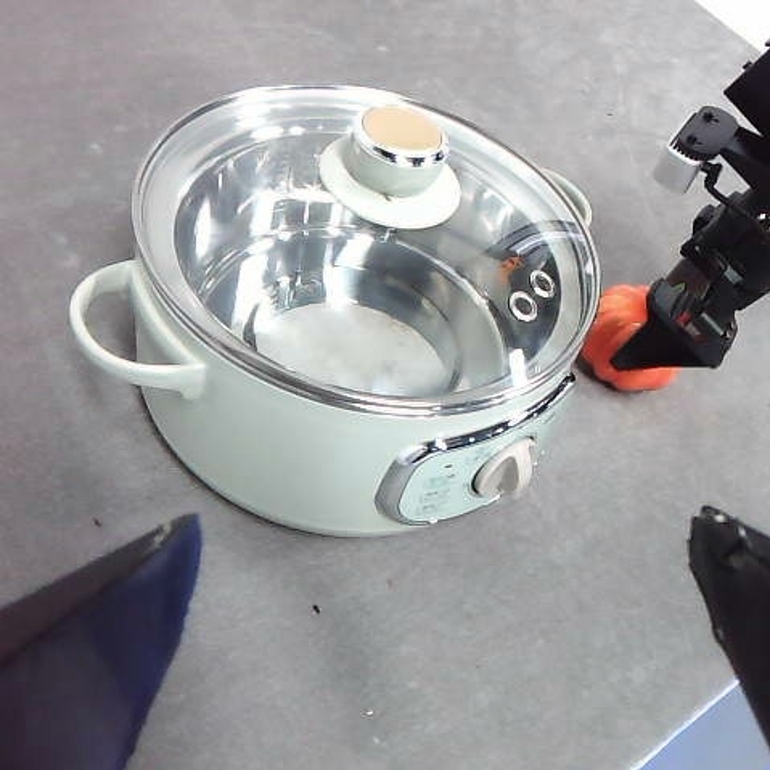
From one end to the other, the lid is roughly 241 mm.
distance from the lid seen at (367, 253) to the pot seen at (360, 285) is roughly 25 mm
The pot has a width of 236 mm.
